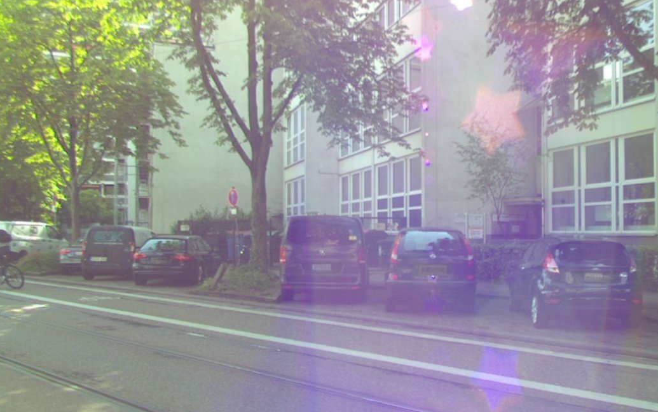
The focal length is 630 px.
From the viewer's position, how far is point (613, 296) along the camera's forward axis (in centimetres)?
886

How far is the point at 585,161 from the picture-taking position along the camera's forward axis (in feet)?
64.2

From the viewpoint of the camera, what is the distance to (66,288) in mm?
19246

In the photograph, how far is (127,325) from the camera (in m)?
10.9

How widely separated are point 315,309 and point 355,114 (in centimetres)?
881

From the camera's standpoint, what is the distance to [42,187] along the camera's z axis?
1582 inches

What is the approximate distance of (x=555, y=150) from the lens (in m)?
21.1

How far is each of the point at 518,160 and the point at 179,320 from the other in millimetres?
15719

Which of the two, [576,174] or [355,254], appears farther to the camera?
[576,174]

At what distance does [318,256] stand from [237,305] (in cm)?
211

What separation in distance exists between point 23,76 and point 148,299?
1333cm

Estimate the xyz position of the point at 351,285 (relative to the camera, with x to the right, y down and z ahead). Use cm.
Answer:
(50, 161, 1320)

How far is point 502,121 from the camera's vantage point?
2323cm

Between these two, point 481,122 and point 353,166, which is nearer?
point 481,122

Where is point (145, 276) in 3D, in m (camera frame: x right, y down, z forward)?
(-4.90, 1.86, 18.22)

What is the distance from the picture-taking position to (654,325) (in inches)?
380

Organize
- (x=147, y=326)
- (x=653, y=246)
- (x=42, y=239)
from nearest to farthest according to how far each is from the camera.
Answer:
(x=147, y=326)
(x=653, y=246)
(x=42, y=239)

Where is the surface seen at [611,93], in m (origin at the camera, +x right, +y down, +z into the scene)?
(8.58, -3.35, 18.31)

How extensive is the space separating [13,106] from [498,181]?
18547mm

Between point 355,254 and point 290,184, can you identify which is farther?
point 290,184

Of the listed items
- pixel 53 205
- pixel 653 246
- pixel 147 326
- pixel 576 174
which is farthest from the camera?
pixel 53 205

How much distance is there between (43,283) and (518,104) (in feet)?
57.0

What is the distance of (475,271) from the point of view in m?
11.1
